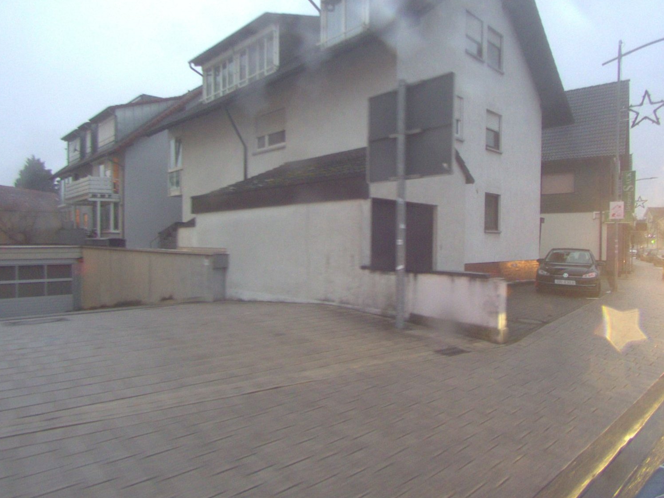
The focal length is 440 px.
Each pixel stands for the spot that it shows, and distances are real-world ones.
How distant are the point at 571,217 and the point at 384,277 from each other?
2147 centimetres

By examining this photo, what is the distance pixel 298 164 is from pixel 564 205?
18.8 m

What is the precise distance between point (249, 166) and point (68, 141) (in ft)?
82.0

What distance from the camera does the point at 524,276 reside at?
57.8 ft

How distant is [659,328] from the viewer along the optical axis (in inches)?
332

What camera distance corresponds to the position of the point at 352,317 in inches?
307

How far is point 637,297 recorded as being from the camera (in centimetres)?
1327

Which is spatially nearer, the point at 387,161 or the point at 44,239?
the point at 387,161

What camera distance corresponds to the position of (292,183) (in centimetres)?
981

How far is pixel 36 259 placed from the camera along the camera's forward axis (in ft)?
62.8

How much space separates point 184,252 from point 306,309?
5881 mm

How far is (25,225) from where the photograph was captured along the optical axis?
76.0 feet

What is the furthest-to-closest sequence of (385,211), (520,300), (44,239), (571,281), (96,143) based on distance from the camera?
(96,143)
(44,239)
(571,281)
(520,300)
(385,211)

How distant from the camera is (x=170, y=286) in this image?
13.3 meters

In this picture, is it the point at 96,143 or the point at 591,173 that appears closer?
the point at 591,173

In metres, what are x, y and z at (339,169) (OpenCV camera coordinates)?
(0.16, -1.70, 9.70)

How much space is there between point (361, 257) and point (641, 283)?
1672 centimetres

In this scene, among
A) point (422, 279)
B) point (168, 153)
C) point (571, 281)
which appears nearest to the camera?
point (422, 279)

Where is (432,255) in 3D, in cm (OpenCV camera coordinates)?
(241, 15, 1062)

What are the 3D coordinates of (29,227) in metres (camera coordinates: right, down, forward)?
(-16.34, -1.13, 23.29)

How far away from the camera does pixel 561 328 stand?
787cm

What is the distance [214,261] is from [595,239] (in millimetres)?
22078

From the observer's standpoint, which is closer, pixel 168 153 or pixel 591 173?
pixel 168 153
